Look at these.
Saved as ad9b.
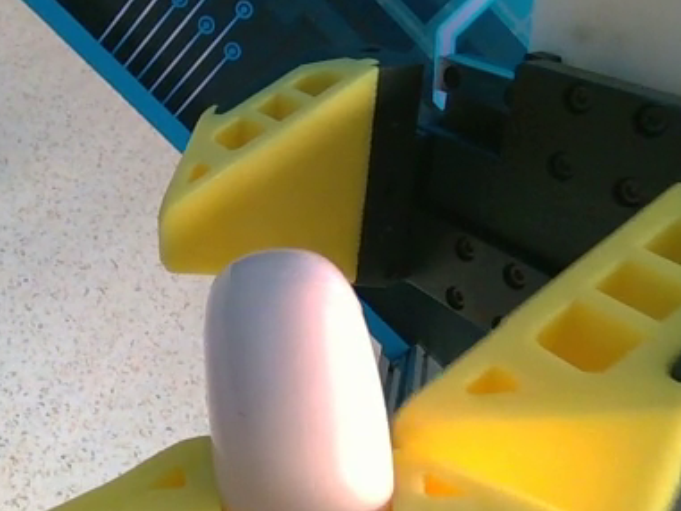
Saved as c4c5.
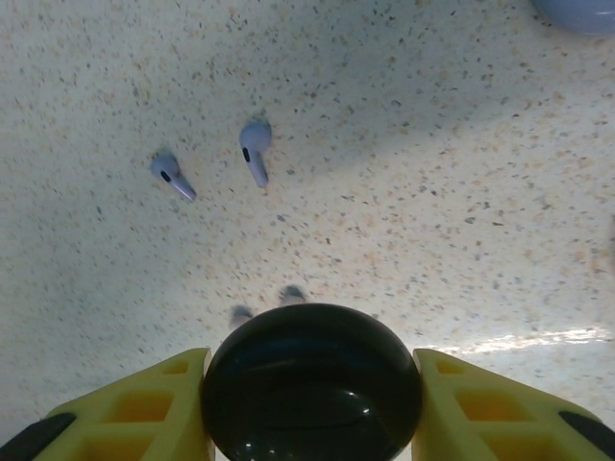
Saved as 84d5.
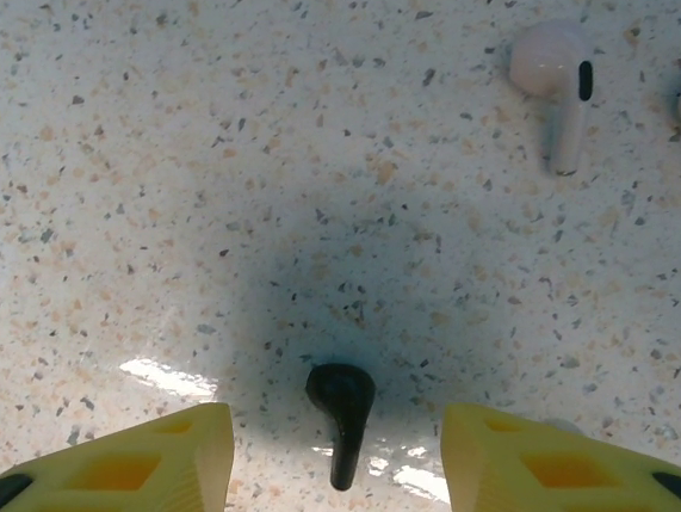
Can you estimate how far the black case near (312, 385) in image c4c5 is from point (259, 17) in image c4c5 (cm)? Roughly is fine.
18 centimetres
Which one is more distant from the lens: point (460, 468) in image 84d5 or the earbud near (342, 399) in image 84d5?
the earbud near (342, 399) in image 84d5
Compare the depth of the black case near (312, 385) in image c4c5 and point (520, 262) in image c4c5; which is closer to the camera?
the black case near (312, 385) in image c4c5
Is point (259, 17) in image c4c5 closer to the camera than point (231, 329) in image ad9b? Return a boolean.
false
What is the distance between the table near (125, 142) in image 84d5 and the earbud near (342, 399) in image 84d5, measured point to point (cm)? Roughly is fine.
8 centimetres
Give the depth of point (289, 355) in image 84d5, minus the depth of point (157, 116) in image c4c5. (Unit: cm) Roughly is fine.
-11 centimetres
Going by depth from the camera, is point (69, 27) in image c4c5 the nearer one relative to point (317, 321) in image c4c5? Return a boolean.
false
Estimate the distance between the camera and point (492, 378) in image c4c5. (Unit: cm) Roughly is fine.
8 centimetres
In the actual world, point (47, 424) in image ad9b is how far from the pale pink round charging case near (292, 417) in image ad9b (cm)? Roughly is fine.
35 centimetres
